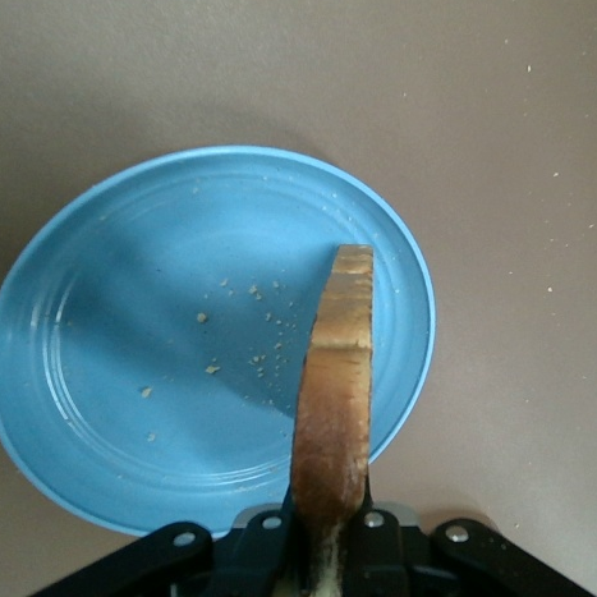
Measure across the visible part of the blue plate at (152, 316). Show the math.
True size ≈ 19.1 cm
Edge pixels: (0, 438), (411, 234)
Apparent size = √((411 - 0)² + (438 - 234)²) = 459 px
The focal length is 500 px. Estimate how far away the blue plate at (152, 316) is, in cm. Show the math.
Distance from the camera = focal length × true size / apparent size = 500 × 19.1 / 459 = 20.8 cm
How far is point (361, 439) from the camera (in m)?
0.12
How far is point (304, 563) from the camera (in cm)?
12.1
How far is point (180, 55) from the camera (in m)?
0.20
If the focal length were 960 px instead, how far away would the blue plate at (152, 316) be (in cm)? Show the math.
Distance from the camera = focal length × true size / apparent size = 960 × 19.1 / 459 = 39.9 cm
